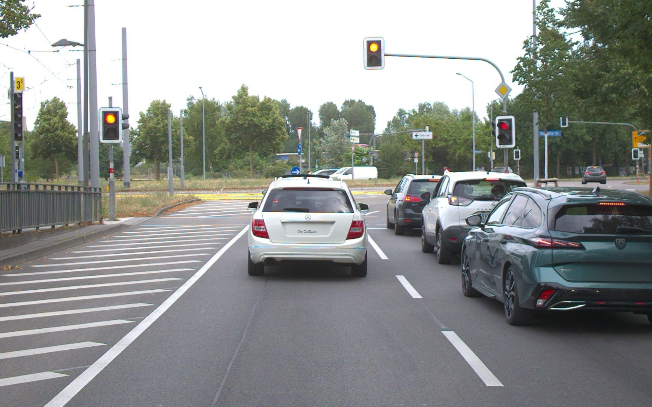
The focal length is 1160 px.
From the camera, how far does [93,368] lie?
9113 mm

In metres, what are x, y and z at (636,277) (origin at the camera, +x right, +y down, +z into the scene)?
(3.01, 0.75, 11.22)

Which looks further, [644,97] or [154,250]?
[644,97]

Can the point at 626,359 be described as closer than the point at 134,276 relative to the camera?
Yes

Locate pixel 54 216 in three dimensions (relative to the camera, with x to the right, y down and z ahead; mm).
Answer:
(-5464, 348, 23642)

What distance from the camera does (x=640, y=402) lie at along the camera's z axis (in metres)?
8.17

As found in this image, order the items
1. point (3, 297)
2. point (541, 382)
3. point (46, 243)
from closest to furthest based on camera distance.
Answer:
point (541, 382) → point (3, 297) → point (46, 243)

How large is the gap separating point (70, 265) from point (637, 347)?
10.4 metres

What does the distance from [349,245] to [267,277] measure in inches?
53.7

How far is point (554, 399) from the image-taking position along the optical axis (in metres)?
8.16

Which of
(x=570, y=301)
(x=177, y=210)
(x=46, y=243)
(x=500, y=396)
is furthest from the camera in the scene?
(x=177, y=210)

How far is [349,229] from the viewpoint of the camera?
53.6ft

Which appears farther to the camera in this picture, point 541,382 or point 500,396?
point 541,382

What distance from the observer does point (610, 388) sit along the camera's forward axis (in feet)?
28.1

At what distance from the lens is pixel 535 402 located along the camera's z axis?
805 cm

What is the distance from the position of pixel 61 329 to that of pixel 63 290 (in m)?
3.59

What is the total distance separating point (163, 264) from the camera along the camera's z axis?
19.0 metres

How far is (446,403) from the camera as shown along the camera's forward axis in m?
7.99

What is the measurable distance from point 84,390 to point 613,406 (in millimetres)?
3679

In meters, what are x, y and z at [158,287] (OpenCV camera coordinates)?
(-2.20, 1.16, 15.44)

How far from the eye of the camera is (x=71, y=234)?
24.0 meters

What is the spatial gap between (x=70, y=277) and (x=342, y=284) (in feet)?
12.8

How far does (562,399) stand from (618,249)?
3364 millimetres
